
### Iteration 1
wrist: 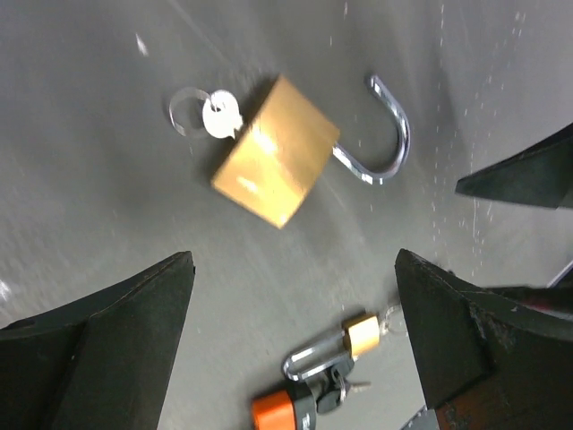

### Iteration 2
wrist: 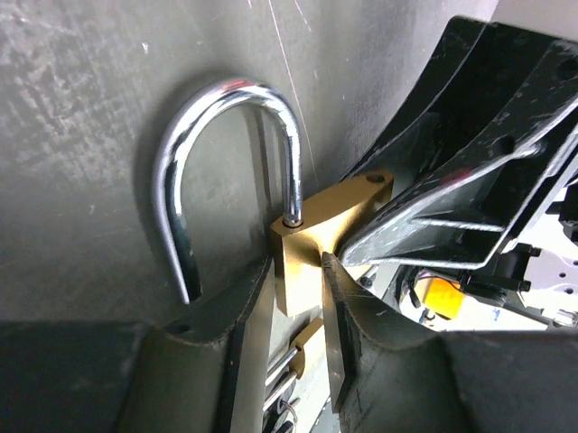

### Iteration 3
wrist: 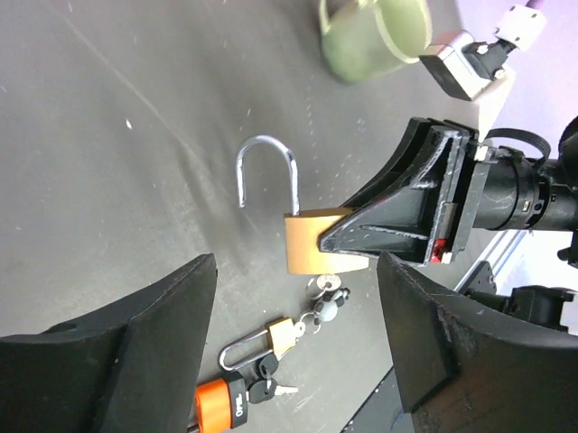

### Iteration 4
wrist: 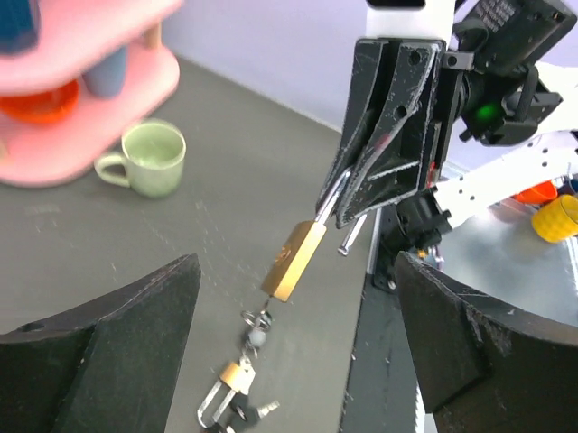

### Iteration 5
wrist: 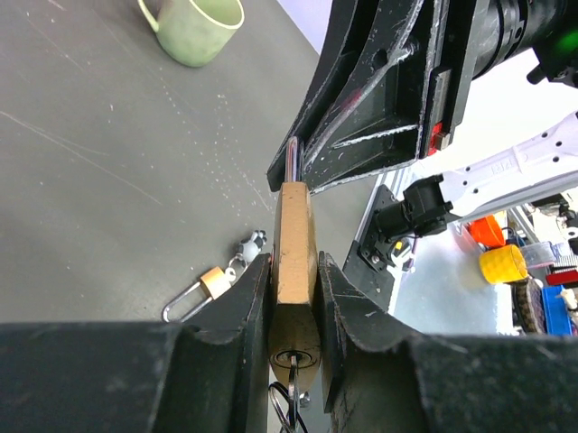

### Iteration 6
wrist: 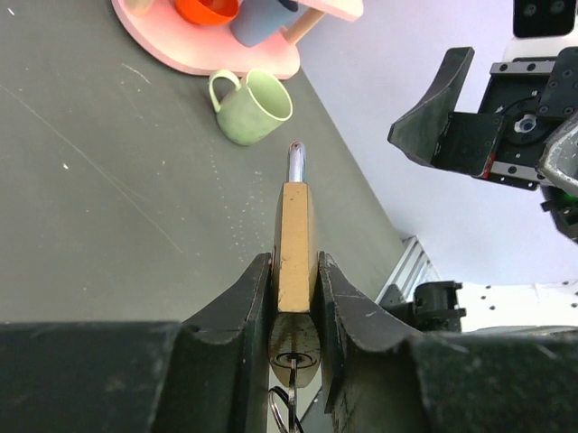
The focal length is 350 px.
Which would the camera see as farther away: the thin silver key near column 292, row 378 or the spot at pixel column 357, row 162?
the spot at pixel column 357, row 162

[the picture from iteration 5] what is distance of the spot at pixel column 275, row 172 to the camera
around 190 mm

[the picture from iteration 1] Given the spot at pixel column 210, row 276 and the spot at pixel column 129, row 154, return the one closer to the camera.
the spot at pixel column 129, row 154

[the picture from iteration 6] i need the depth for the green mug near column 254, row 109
around 496 mm

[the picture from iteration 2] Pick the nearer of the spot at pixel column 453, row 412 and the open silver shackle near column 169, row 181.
the spot at pixel column 453, row 412

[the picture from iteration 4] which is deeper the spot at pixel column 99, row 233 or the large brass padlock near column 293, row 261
the spot at pixel column 99, row 233

